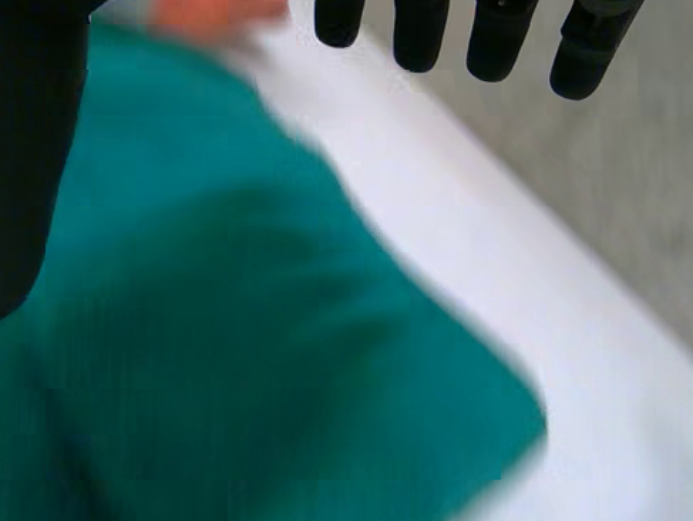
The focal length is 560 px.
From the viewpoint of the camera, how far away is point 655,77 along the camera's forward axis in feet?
1.983

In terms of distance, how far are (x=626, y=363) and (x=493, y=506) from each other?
0.933 ft

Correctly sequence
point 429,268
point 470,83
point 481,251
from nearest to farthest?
point 429,268 → point 481,251 → point 470,83

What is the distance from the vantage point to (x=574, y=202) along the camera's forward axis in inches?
26.12

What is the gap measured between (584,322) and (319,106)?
28.5 centimetres

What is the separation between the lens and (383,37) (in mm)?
776

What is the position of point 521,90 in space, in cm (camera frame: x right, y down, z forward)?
(20.8, -20.3, 68.3)

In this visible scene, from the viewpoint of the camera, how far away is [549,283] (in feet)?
1.621

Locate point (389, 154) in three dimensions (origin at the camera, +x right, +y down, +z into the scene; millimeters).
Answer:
(36, -89, 479)

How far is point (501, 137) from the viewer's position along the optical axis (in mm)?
702

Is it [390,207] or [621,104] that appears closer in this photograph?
[390,207]

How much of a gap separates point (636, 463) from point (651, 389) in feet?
0.427

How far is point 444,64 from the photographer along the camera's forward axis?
73.2 cm

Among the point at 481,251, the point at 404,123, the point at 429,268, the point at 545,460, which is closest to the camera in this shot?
the point at 545,460

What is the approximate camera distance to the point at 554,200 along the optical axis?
26.59 inches

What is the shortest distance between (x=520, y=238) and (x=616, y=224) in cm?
17.2

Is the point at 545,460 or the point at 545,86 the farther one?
the point at 545,86

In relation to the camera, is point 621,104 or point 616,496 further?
point 621,104

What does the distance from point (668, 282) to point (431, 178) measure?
30.7 centimetres

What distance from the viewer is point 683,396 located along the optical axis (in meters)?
0.507

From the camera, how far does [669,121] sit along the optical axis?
0.601 meters

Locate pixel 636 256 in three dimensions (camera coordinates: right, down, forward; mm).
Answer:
(318, -4, 632)

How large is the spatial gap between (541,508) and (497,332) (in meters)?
0.122
